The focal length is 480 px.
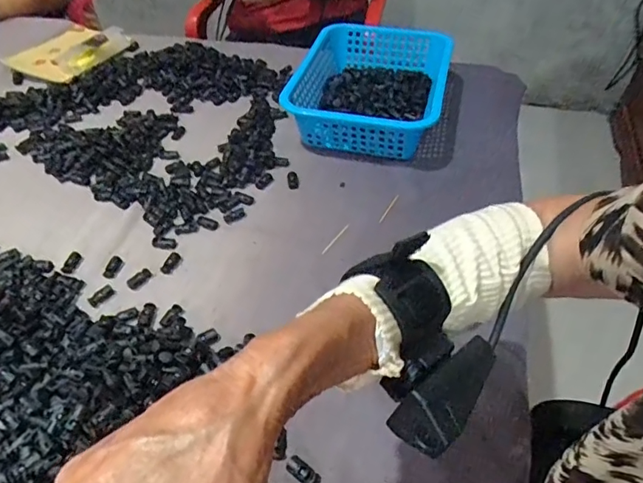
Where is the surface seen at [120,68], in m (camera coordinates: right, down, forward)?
(-0.364, -0.314, 0.879)

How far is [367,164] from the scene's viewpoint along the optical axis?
2.286 feet

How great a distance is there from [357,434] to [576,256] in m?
0.25

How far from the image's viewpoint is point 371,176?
0.69m

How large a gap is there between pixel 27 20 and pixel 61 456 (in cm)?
102.9

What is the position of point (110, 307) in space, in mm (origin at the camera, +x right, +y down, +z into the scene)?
(-230, 72, 527)

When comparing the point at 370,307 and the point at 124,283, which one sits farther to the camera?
the point at 124,283

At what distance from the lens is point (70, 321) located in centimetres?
50.4

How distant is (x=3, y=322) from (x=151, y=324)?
0.472 ft

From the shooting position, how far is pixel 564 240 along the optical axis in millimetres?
278

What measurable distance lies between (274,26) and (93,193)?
0.63 m

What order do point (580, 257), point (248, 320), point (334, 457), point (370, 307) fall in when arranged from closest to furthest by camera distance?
point (370, 307), point (580, 257), point (334, 457), point (248, 320)

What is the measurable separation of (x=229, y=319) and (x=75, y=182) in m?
0.34

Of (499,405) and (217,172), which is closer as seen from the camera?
(499,405)

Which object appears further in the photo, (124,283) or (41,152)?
(41,152)

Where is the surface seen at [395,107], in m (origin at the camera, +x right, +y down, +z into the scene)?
(0.113, -0.204, 0.737)

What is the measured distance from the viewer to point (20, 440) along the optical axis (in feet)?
1.28

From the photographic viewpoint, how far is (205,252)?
0.58 meters

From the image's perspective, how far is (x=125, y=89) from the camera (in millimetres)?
851

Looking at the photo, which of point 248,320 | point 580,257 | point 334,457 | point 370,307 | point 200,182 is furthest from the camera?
point 200,182

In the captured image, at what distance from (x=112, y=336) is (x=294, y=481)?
22.6 centimetres

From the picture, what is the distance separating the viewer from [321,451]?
42.0 cm

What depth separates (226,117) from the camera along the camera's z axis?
2.633ft
